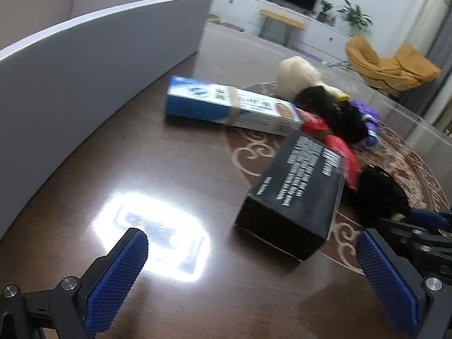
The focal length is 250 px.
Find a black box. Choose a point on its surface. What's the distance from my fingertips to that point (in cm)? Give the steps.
Where the fingertips would meet: at (249, 223), depth: about 13.1 cm
Black box: at (288, 210), depth: about 14.5 cm
Ahead = object depth - fingertip depth = 14.5 - 13.1 = 1.4 cm
Right of the fingertips: about 2.3 cm
Down from the fingertips: about -0.4 cm
Total distance = sqrt(ahead^2 + right^2 + down^2) = sqrt(1.4^2 + 2.3^2 + (-0.4)^2) = 2.7 cm
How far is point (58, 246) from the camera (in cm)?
10.9
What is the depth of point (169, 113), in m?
0.218
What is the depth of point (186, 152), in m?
0.201
